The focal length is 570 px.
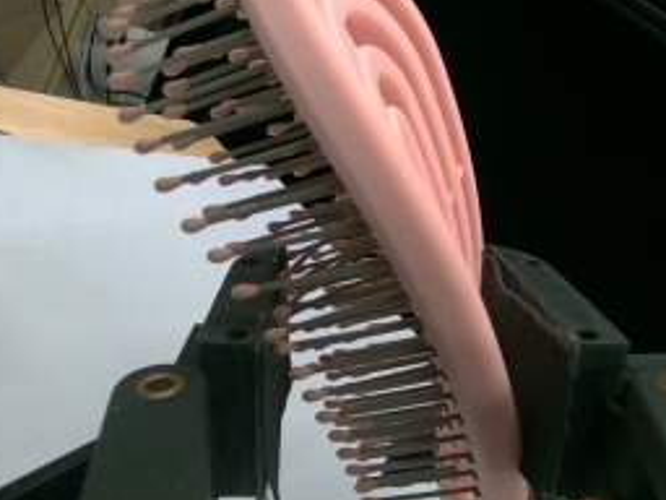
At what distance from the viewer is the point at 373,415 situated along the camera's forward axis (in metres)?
0.087

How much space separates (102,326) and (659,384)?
276 millimetres

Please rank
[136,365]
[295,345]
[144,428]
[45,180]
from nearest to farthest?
[144,428] < [295,345] < [136,365] < [45,180]

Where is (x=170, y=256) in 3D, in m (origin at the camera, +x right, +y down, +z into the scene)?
(-0.109, 0.004, 0.375)

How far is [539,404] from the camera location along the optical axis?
78mm

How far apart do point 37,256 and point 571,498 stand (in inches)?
11.75

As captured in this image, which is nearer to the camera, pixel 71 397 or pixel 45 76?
pixel 71 397

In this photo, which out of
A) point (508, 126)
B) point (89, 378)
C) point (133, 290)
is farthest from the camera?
point (508, 126)

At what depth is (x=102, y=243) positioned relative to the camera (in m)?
0.344

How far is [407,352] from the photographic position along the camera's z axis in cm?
8.1

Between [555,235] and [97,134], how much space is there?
0.867 m

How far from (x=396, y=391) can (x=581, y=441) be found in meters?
0.026

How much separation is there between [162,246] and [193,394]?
0.326 m

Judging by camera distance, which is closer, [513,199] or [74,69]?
[513,199]

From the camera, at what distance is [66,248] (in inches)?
12.65

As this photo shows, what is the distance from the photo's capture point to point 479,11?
3.726 ft

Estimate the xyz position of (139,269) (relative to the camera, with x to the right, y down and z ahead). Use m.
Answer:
(-0.120, 0.012, 0.346)

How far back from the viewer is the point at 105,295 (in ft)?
1.019

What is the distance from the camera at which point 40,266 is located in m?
0.299

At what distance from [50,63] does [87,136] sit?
1.229 metres

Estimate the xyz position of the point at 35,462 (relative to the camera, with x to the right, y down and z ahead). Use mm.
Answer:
(-118, 84, 218)

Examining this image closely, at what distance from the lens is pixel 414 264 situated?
0.067 m

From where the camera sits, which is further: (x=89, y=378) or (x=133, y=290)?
(x=133, y=290)
